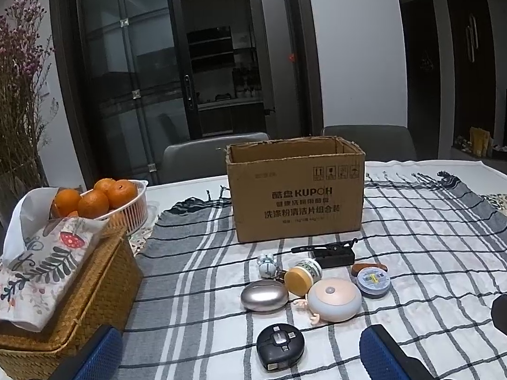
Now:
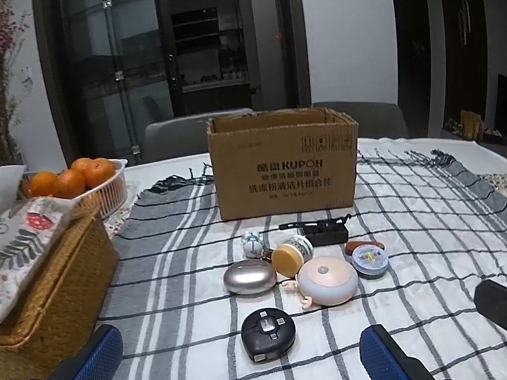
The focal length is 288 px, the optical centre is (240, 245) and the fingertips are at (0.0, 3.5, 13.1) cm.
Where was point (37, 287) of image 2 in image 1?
[71, 300]
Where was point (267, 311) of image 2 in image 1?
[280, 326]
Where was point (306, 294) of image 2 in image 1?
[314, 312]
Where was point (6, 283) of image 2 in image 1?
[44, 296]
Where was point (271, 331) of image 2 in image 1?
[283, 343]
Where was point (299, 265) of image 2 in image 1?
[308, 285]
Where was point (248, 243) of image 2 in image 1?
[263, 265]
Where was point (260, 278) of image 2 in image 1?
[273, 297]
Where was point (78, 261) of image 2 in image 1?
[108, 278]
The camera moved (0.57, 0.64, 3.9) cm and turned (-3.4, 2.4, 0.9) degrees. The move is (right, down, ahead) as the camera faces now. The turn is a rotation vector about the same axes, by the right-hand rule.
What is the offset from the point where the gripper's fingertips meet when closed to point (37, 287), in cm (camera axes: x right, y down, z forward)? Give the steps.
Match in image 1: (71, 300)
Lens distortion: too large to triangulate
Estimated depth ≈ 24.5 cm
Right of the camera ≈ -21.4 cm
Down from the camera ≈ 4.4 cm
Offset = (right, down, depth) - fingertips = (-21.4, 4.4, 24.5) - (0.0, 3.5, 13.1) = (-21.4, 0.9, 11.4) cm
Would closing now pinch that exact spot? no
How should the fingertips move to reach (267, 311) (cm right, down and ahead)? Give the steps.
Match in image 1: (280, 326)
Lens distortion: small
With the camera's turn undone = (280, 326) rotated by (3.4, -2.4, -0.9) degrees = (268, 307)
Shift in y = 307 - 311 = -4 px, too small to triangulate
Estimated depth ≈ 28.5 cm
Right of the camera = (x - centre x) × depth / focal length = (267 - 240) × 28.5 / 288 = 2.7 cm
Down from the camera = (y - centre y) × depth / focal length = (311 - 245) × 28.5 / 288 = 6.5 cm
Offset = (right, down, depth) - fingertips = (2.7, 6.5, 28.5) - (0.0, 3.5, 13.1) = (2.7, 3.0, 15.4) cm
Would closing now pinch that exact spot? no
